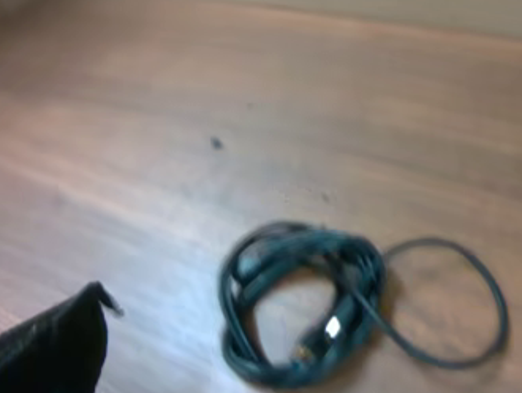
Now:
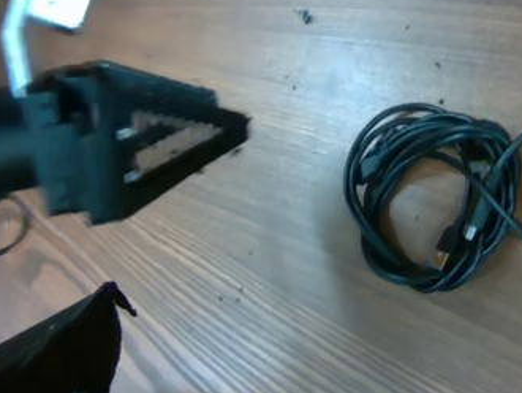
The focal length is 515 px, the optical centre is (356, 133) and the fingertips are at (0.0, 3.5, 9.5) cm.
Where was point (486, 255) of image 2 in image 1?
[345, 354]
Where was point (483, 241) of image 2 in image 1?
[344, 339]
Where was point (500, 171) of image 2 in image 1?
[368, 278]
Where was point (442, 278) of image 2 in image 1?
[299, 372]
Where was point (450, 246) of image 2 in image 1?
[311, 343]
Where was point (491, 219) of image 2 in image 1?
[356, 317]
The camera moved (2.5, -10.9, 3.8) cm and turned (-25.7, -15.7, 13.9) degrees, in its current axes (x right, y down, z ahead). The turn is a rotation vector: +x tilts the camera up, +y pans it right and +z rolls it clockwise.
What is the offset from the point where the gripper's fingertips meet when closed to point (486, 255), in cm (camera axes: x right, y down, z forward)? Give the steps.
Match in image 1: (345, 354)
Lens distortion: small
Without the rotation = (345, 354) rotated by (25.7, 15.7, -13.9) degrees = (510, 95)
Parallax in y = 95 - 255 = -160 px
Pixels from centre = 95 - 133 = -38 px
Depth = (focal length · move down - pixels from centre · move ahead) / parallax = (515 · (-10.9) - (-38) · 3.8) / (-160) = (-5613.5 - (-144.4)) / (-160) = -5469.1 / (-160) = 34.2 cm
Right of the camera = (x - centre x) · depth / focal length = (486 - 356) · 34.2 / 515 = 8.6 cm
Down from the camera = (y - centre y) · depth / focal length = (255 - 133) · 34.2 / 515 = 8.1 cm
From the fingertips = (right, down, depth) - fingertips = (8.6, 8.1, 34.2) - (0.0, 3.5, 9.5) = (8.6, 4.6, 24.7) cm
Between the fingers? no
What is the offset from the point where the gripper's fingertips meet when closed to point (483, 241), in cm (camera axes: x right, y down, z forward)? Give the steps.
Match in image 1: (344, 339)
Lens distortion: small
Without the rotation = (344, 339) rotated by (25.7, 15.7, -13.9) degrees = (506, 82)
Parallax in y = 82 - 241 = -159 px
Pixels from centre = 82 - 133 = -51 px
Depth = (focal length · move down - pixels from centre · move ahead) / parallax = (515 · (-10.9) - (-51) · 3.8) / (-159) = (-5613.5 - (-193.8)) / (-159) = -5419.7 / (-159) = 34.1 cm
Right of the camera = (x - centre x) · depth / focal length = (483 - 356) · 34.1 / 515 = 8.4 cm
Down from the camera = (y - centre y) · depth / focal length = (241 - 133) · 34.1 / 515 = 7.2 cm
From the fingertips = (right, down, depth) - fingertips = (8.4, 7.2, 34.1) - (0.0, 3.5, 9.5) = (8.4, 3.7, 24.6) cm
Between the fingers? no
